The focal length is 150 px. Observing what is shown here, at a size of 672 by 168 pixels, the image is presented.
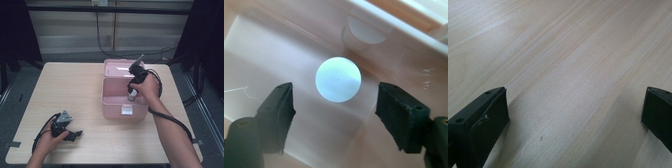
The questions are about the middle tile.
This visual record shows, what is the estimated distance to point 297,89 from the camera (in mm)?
186

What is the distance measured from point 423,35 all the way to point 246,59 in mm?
186

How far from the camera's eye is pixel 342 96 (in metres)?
0.135

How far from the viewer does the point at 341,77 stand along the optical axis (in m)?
0.133

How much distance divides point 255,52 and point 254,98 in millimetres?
59

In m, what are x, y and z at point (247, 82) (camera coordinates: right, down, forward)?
(-0.112, -0.001, 0.182)

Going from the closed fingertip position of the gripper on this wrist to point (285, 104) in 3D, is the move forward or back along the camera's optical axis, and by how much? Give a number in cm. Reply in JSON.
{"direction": "back", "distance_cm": 3.1}

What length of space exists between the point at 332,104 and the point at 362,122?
0.140ft

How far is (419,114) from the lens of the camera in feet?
0.235

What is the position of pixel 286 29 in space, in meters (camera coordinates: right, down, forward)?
(-0.059, -0.066, 0.177)

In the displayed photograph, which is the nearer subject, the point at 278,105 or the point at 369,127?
the point at 278,105

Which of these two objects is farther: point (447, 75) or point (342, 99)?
point (342, 99)

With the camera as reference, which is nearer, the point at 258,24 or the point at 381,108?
the point at 381,108

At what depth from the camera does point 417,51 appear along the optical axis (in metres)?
0.076

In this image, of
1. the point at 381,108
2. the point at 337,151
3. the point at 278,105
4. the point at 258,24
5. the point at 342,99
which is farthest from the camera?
the point at 337,151

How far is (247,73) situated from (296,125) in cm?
8.9

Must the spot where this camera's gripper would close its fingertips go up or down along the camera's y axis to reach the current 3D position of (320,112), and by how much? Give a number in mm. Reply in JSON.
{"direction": "down", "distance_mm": 29}

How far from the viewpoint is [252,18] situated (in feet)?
0.573

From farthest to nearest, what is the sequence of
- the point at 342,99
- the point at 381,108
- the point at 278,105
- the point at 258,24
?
the point at 258,24 → the point at 342,99 → the point at 381,108 → the point at 278,105

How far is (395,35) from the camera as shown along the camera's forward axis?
0.072 metres

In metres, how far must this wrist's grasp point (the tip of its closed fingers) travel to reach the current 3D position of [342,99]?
0.025

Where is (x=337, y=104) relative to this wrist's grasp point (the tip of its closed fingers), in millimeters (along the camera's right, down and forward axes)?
(4, 18, 77)

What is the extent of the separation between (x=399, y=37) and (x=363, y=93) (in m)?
0.122

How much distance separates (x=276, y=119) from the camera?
0.225ft

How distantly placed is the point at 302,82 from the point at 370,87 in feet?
0.272

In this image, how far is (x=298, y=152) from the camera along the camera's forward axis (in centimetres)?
19.4

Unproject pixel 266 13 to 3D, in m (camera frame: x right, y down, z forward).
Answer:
(-0.083, -0.085, 0.175)
